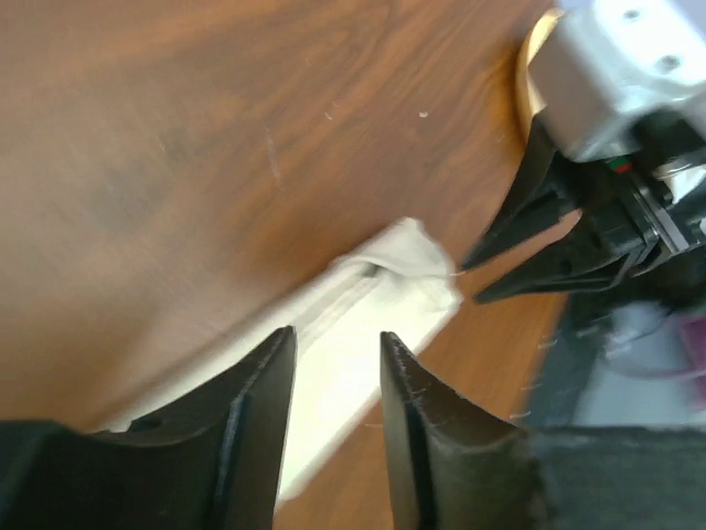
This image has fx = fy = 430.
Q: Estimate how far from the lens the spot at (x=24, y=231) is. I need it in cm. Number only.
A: 18.6
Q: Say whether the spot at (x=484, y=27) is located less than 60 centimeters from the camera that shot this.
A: yes
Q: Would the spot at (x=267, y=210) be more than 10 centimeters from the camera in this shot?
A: yes
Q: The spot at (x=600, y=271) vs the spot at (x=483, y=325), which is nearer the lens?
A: spot at (x=600, y=271)
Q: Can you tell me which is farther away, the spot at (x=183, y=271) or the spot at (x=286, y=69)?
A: spot at (x=286, y=69)
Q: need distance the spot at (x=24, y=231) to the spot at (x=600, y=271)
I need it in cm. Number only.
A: 28.2
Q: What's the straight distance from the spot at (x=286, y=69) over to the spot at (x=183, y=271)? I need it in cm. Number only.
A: 14.7
